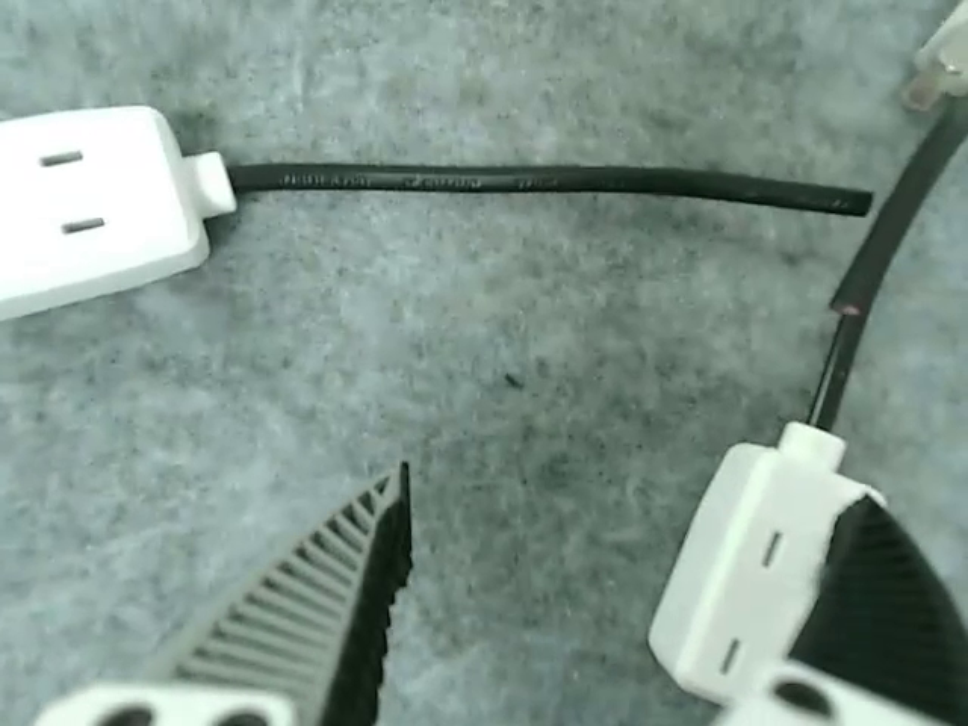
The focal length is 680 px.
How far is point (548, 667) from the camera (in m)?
0.146
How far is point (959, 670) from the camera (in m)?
0.078
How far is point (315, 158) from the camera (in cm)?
14.4
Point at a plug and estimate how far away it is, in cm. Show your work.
Position in the image: (106, 203)
Endpoints: (93, 109), (122, 288)
Apparent size = √((122 − 93)² + (288 − 109)²) = 181 px
Actual size ≈ 3.2 cm
Depth = focal length × actual size ÷ apparent size = 680 × 3.2 ÷ 181 = 12.0 cm
